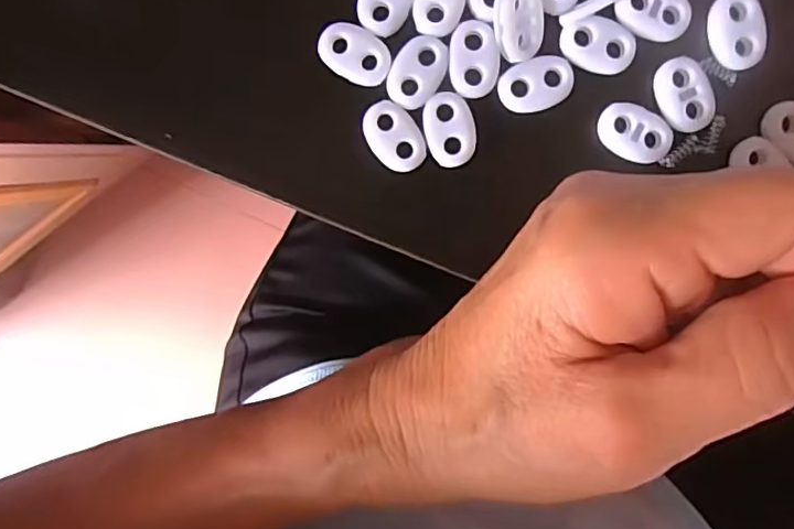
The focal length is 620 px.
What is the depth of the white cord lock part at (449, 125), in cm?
18.8
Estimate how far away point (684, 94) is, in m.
0.183
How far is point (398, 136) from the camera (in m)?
0.187
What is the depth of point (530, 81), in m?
0.184
